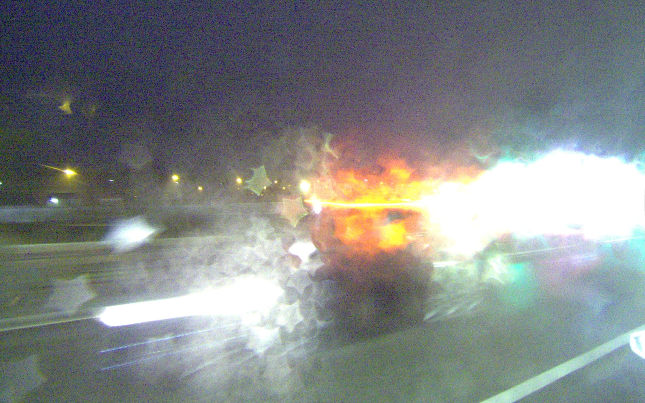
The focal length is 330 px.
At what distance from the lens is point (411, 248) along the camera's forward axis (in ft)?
12.9

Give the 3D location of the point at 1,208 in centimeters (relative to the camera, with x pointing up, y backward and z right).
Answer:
(-11, -894, -874)

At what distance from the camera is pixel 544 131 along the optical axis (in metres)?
13.8

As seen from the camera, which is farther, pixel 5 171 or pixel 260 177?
pixel 260 177

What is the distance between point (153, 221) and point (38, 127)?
405 centimetres

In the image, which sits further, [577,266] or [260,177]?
[260,177]

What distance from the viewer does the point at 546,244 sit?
38.2 ft

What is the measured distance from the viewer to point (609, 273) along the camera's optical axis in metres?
7.46

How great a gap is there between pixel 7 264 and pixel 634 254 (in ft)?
48.8

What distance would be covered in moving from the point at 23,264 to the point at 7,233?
4.81m

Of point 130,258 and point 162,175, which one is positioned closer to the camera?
point 130,258

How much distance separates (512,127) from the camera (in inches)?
538

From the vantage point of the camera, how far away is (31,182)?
9.62 meters

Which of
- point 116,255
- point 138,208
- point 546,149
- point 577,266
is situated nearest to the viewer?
point 116,255

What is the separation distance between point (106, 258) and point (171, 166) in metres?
9.28

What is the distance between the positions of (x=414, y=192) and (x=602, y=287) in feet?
130

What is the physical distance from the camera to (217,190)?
12016 millimetres

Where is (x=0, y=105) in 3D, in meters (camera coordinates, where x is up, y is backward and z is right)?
(2.76, -9.68, -9.50)

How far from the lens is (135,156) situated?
451 inches

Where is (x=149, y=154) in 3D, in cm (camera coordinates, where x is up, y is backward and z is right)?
(170, -1180, -626)

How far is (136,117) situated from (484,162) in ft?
46.1

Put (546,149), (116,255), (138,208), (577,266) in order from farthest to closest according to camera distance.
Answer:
(546,149)
(138,208)
(577,266)
(116,255)

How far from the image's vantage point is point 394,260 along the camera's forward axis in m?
3.60
